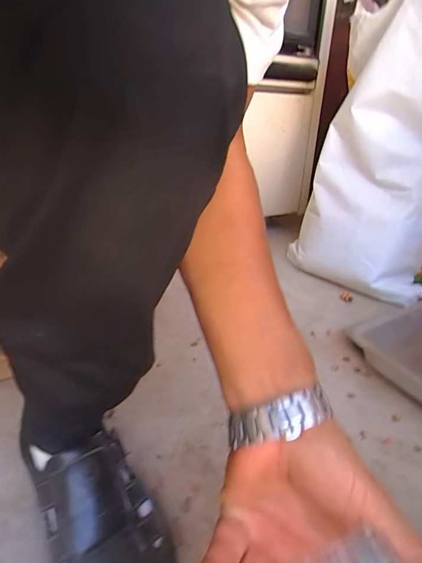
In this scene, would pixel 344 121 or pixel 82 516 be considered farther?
pixel 344 121

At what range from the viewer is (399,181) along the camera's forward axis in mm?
715

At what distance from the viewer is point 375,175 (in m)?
0.733

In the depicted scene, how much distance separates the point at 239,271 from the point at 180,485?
0.952 feet

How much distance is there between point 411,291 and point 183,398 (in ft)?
1.736

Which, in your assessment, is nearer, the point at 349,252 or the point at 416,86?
the point at 416,86

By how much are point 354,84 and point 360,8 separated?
135 millimetres

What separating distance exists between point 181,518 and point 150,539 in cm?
6.1

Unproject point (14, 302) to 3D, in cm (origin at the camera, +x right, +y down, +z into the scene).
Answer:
(-12.6, 1.3, 24.6)

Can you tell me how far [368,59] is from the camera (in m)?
0.664

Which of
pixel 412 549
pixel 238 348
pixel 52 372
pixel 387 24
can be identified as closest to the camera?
pixel 412 549

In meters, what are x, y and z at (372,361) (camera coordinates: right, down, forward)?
(0.246, 0.120, 0.569)

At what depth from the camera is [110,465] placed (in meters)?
0.371

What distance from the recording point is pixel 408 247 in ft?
2.474

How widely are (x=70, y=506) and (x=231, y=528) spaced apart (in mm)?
181

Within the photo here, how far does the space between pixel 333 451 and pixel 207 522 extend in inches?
9.75

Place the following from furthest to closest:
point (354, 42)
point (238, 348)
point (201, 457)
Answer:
point (354, 42), point (201, 457), point (238, 348)

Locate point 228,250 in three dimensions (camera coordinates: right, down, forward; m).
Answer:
(0.013, -0.023, 0.270)

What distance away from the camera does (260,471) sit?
8.80 inches

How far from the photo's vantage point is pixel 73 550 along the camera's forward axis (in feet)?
1.066

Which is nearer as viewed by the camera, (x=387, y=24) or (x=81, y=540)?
(x=81, y=540)

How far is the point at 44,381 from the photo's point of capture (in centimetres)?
29.2

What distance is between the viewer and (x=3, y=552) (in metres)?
0.372
